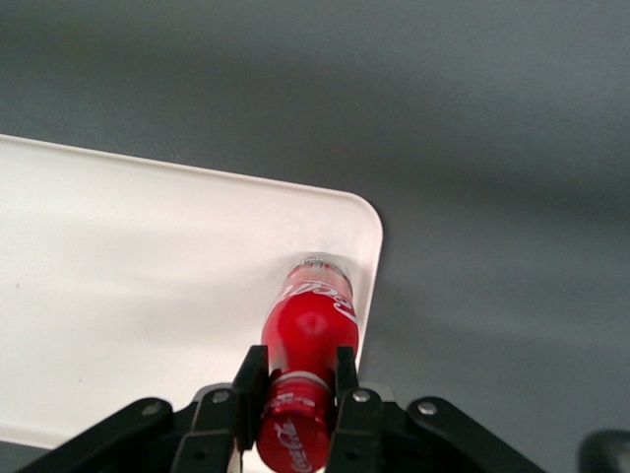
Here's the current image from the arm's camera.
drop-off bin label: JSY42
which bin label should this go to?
JSY42
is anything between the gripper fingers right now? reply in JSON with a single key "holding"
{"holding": true}
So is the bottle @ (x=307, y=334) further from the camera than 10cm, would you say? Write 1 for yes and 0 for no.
1
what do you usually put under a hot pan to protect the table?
A trivet
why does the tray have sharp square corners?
It doesn't, the visible corner is rounded
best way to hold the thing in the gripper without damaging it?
Grip gently, don't crush it
